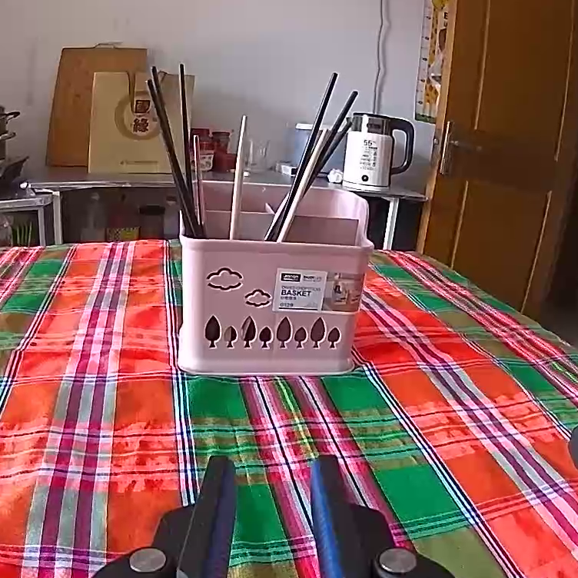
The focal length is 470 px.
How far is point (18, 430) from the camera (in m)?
0.281
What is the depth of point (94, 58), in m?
1.324
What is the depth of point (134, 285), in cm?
53.0
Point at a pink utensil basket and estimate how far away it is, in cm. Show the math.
Position in the image: (264, 307)
Endpoints: (182, 278), (364, 280)
Size in pixels = √((364 − 182)² + (280 − 278)²) = 182 px
Actual size ≈ 14.0 cm
Depth = focal length × actual size ÷ size in pixels = 470 × 14.0 ÷ 182 = 36.2 cm
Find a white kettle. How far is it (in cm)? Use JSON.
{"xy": [370, 168], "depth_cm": 133.4}
